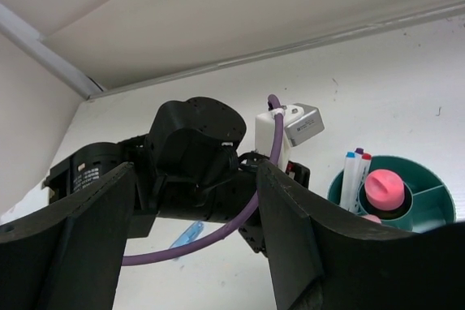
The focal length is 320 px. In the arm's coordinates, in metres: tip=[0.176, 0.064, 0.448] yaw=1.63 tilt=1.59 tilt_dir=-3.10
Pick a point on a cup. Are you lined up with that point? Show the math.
Cup: at (432, 208)
Spot straight below the gripper: below the picture
Gap right in the picture ~ 0.162 m
Gap up in the picture ~ 0.119 m
Picture right, in the arm's axes = (cos(yaw), sin(yaw)) = (cos(1.63), sin(1.63)) = (-0.059, 0.998)
Picture up, in the arm's axes = (-sin(yaw), cos(yaw)) = (-0.998, -0.059)
Move = gap right * picture right + gap up * picture up = 0.162 * (-0.059, 0.998) + 0.119 * (-0.998, -0.059) = (-0.128, 0.155) m
New position = tip + move = (0.176, 0.064) + (-0.128, 0.155) = (0.048, 0.219) m
Distance to move = sqrt((-0.128)**2 + 0.155**2) = 0.201 m
Lined up (within 0.02 m)? 0.201 >= 0.02, so no
